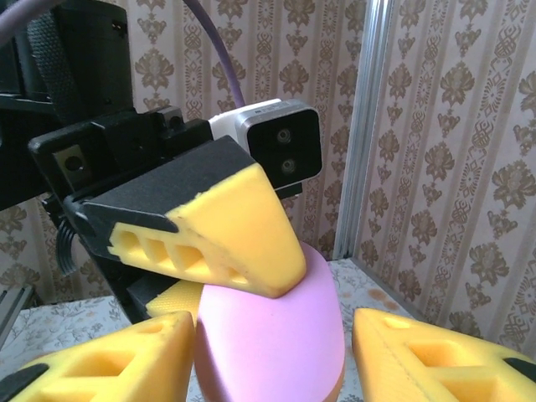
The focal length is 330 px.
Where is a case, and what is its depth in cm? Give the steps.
Position in the image: (268, 335)
Edge pixels: (200, 322), (342, 322)
Span in pixels = 342 - 200 = 142 px
Actual span ≈ 3.8 cm
Distance from the camera = focal length * actual span / span in pixels = 330 * 3.8 / 142 = 8.8 cm
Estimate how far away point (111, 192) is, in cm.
10.6
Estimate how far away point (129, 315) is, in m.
0.148
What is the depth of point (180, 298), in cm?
12.3
